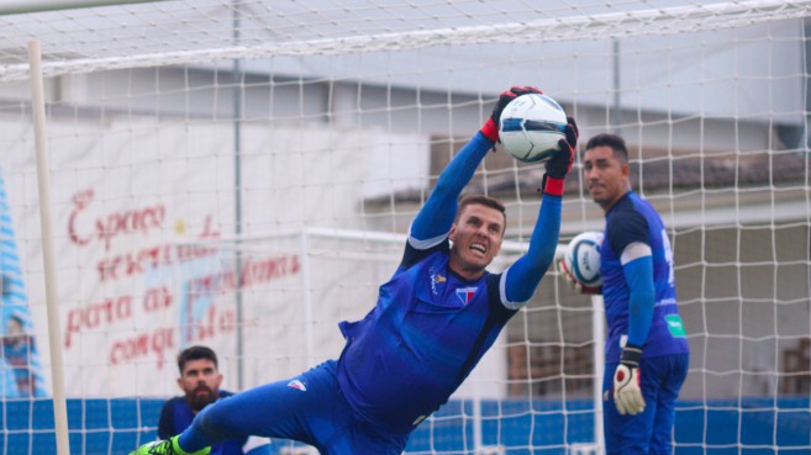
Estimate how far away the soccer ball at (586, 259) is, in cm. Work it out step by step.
Endpoints: (587, 231), (587, 287)
Actual size: about 33.9 cm
Apparent size = 287 - 231 = 56 px
Focal length: about 2510 px
Distance = focal length * actual size / apparent size = 2510 * 33.9 / 56 = 1519.4 cm
